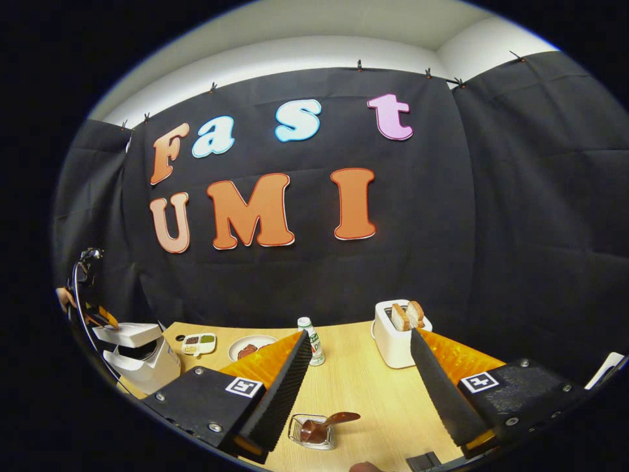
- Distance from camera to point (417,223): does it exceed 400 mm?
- Yes.
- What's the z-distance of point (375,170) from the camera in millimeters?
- Approximately 758 mm.
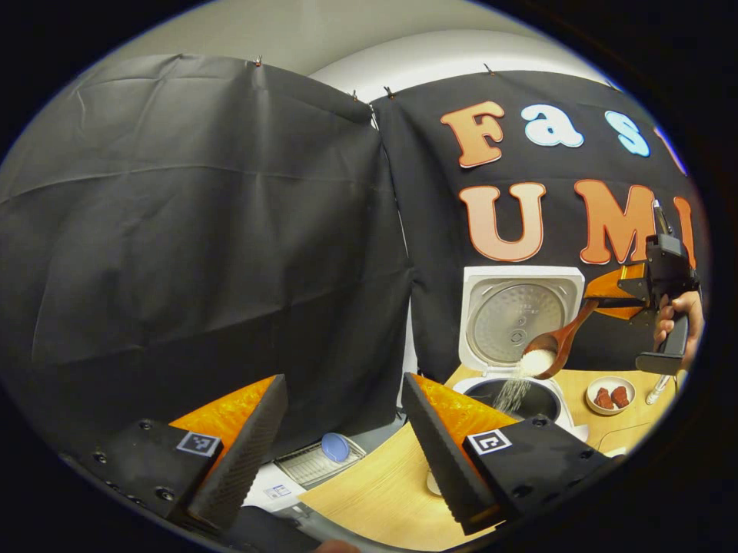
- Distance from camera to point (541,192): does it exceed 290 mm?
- Yes.
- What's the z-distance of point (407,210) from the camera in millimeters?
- Approximately 1067 mm.
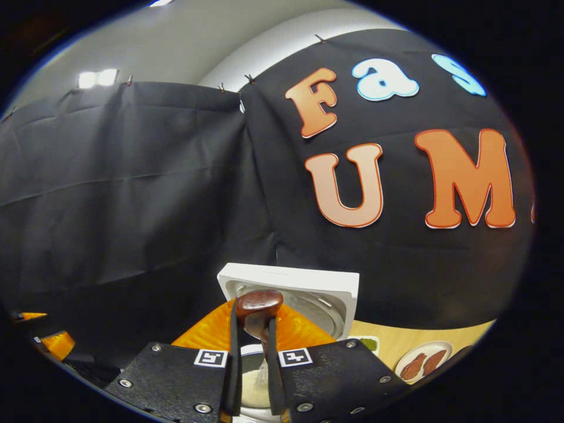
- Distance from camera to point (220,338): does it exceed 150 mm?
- No.
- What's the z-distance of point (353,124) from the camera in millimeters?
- Approximately 578 mm.
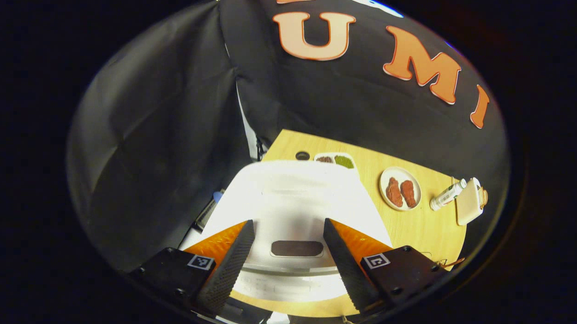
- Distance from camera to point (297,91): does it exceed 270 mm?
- Yes.
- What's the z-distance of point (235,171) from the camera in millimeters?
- Approximately 1123 mm.
